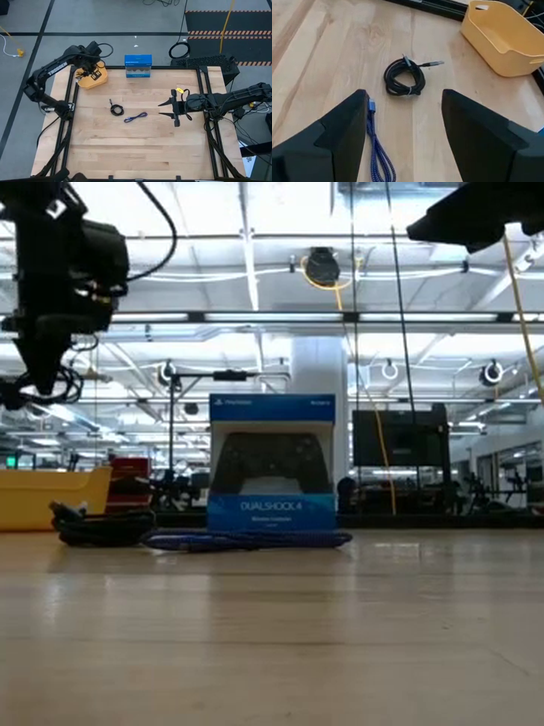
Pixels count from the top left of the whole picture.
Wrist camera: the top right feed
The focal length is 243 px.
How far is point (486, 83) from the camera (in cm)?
49.2
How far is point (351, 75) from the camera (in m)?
0.413
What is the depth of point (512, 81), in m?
0.518
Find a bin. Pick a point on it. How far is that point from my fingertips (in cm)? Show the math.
Where the fingertips would meet: pixel (403, 97), depth ≈ 10.9 cm
Bin: pixel (508, 38), depth ≈ 61.5 cm
Forward = object depth − fingertip depth = 61.5 − 10.9 = 50.6 cm
Right of the fingertips ≈ 31.6 cm
Down from the fingertips ≈ -6.3 cm
Total distance = √(forward² + right² + down²) = √(50.6² + 31.6² + (-6.3)²) = 60.0 cm
